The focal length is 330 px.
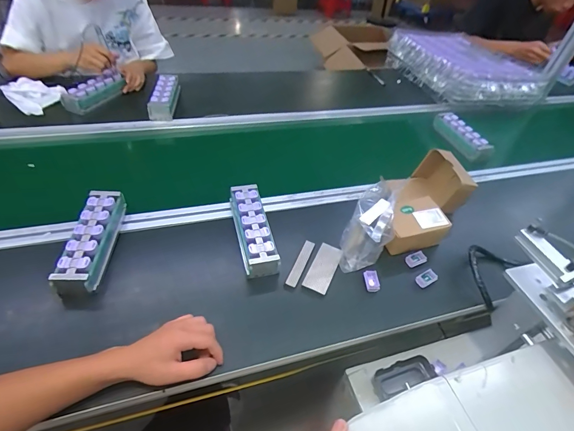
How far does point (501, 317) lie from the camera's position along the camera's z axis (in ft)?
2.259

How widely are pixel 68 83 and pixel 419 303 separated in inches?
40.79

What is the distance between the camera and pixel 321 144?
3.623 ft

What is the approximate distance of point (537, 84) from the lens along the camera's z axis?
42.41 inches

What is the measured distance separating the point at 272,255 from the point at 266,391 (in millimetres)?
737

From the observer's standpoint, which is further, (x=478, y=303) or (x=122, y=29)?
(x=122, y=29)

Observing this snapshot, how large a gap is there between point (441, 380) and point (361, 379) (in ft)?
0.572

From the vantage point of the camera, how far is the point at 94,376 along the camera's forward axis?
41.1 centimetres

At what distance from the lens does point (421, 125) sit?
3.705 ft

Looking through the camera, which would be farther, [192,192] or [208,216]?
[192,192]

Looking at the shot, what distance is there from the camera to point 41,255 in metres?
0.583

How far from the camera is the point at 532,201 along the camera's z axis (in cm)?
109.2

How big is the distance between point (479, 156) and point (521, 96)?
375 mm

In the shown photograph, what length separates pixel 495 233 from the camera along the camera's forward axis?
1.176 meters

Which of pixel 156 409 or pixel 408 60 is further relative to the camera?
pixel 408 60

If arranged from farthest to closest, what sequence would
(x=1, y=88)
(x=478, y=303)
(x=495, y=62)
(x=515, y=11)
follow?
(x=515, y=11) → (x=495, y=62) → (x=1, y=88) → (x=478, y=303)

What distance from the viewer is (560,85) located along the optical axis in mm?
1376

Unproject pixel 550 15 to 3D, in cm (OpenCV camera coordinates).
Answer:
(120.2, -91.1, 150.7)

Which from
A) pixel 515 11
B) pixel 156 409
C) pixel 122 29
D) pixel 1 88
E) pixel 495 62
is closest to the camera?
pixel 156 409

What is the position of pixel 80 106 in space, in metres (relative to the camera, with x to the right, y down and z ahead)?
(-0.513, -0.272, 0.830)

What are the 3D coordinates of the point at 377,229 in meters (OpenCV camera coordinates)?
(0.147, 0.022, 0.544)

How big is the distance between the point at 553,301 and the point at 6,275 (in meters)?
0.856

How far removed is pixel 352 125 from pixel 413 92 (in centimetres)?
37.1
